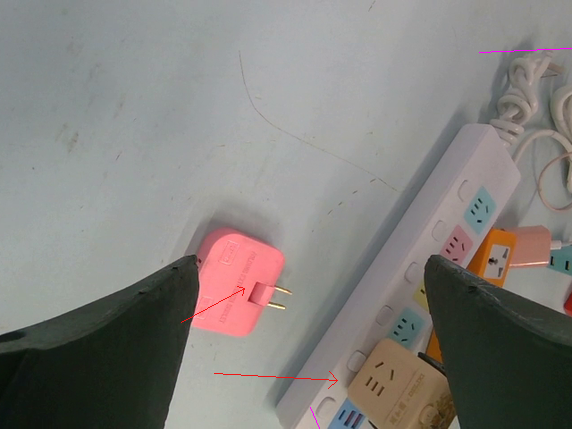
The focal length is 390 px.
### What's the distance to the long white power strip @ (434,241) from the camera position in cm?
31.0

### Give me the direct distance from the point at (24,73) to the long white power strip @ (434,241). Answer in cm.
28.9

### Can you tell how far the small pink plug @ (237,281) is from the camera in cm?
25.1

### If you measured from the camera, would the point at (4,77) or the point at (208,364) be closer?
point at (4,77)

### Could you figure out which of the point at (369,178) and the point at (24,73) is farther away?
point at (369,178)

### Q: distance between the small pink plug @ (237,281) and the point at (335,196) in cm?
9.9

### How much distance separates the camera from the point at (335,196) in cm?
29.2

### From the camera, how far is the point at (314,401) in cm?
28.7

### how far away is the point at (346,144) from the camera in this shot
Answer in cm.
28.6

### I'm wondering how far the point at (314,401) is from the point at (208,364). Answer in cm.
8.4

